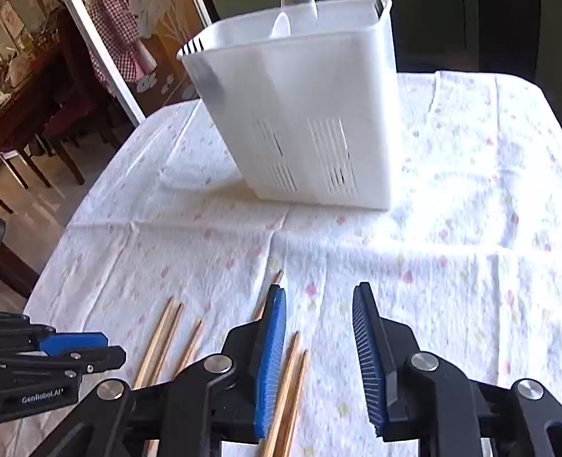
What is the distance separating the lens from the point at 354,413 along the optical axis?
0.197 metres

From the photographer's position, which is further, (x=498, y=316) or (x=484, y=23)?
(x=484, y=23)

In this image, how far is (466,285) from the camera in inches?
8.69

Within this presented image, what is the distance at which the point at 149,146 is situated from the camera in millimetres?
482

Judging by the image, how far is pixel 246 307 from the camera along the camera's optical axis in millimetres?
269

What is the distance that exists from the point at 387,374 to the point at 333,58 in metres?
0.168

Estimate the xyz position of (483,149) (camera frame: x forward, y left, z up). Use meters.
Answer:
(0.289, -0.191, 0.074)

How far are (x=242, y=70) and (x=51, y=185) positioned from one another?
2.673 m

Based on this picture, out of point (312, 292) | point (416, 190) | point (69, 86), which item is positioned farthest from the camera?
point (69, 86)

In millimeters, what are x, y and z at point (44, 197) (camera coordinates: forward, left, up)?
(2176, 1756, 202)

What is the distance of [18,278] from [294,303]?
175.0 centimetres

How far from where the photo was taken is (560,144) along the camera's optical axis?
0.260 metres

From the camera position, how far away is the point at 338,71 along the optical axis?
7.43 inches

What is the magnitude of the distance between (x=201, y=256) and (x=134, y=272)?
8.0cm

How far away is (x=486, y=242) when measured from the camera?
0.234 metres

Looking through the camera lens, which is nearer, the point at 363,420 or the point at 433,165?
the point at 363,420

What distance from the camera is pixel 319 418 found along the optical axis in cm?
20.1

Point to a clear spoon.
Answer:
[302, 2]
